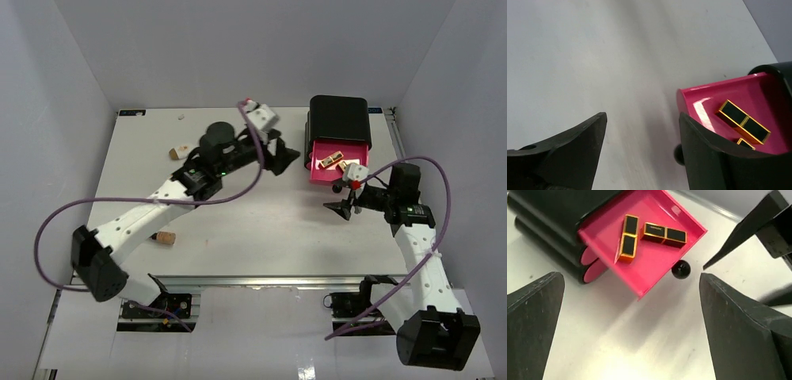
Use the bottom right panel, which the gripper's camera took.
> The tubes at column 628, row 237, left of the hand or right of it? Return JSON.
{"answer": "left"}
> How far does the arm still need to advance before the fingertips are even with the tubes at column 628, row 237? (Unit: centimeters) Return JSON.
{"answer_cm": 20.5}
